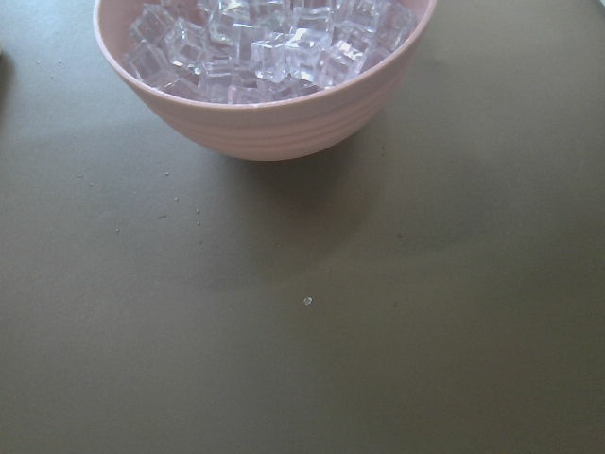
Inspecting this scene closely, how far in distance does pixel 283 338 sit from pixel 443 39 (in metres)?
0.272

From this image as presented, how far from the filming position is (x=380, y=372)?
239 millimetres

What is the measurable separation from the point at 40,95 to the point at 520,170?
381 mm

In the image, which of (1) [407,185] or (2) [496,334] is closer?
(2) [496,334]

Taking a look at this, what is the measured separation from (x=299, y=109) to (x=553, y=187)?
7.10 inches

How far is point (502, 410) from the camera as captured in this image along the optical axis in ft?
0.732

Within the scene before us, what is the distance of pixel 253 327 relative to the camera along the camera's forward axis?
0.258 meters

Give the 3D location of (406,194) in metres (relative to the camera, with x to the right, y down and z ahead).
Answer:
(0.069, -0.023, 0.293)

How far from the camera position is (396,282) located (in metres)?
0.263

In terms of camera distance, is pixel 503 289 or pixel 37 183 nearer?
pixel 503 289

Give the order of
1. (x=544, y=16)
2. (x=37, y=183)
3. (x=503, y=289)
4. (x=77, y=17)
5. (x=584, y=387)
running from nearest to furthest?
(x=584, y=387)
(x=503, y=289)
(x=37, y=183)
(x=544, y=16)
(x=77, y=17)

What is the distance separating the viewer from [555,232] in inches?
10.65

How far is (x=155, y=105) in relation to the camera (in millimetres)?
241

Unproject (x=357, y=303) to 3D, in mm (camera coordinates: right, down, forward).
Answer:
(32, 43, 259)

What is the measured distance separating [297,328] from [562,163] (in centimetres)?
20.8

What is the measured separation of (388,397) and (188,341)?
0.117 meters

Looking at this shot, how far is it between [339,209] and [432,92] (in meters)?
0.124

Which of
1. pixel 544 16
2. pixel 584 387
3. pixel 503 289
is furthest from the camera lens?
pixel 544 16

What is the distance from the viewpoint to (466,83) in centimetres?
33.4

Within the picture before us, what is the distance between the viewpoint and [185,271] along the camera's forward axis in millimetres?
279

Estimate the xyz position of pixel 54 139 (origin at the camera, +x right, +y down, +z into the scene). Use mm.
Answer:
(-194, -70, 343)

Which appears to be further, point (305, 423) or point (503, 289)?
point (503, 289)

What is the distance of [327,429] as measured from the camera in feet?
0.747
